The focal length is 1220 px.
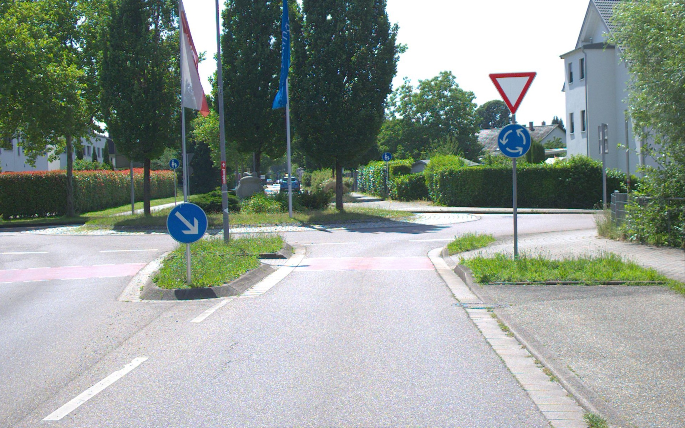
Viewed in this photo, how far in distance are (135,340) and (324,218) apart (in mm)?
28224

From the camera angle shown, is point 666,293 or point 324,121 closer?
point 666,293

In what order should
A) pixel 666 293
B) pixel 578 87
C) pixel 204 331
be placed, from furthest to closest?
pixel 578 87
pixel 666 293
pixel 204 331

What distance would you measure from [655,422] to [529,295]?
9.28 meters

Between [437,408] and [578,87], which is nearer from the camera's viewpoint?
[437,408]

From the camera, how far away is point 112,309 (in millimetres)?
15977

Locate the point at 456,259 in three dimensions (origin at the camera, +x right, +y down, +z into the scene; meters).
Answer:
(2.43, 1.04, 25.59)

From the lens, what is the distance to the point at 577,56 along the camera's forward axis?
228 ft

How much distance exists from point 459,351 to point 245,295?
6.23 metres

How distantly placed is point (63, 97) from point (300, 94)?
17.3 meters

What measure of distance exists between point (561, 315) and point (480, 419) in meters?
6.44

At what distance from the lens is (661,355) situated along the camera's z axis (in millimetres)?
10853

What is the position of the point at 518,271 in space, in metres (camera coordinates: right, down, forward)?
(2.84, 0.98, 19.51)

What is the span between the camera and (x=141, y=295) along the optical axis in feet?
59.1

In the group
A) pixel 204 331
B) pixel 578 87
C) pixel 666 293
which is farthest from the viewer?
pixel 578 87

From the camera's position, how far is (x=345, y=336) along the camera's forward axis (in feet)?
41.4

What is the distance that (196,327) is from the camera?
13311 millimetres

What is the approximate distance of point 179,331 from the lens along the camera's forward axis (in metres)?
13.0

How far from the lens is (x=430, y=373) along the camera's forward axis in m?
10.2

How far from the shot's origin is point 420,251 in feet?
93.9

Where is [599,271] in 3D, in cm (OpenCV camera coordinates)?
(386, 92, 1824)

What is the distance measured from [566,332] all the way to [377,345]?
219cm
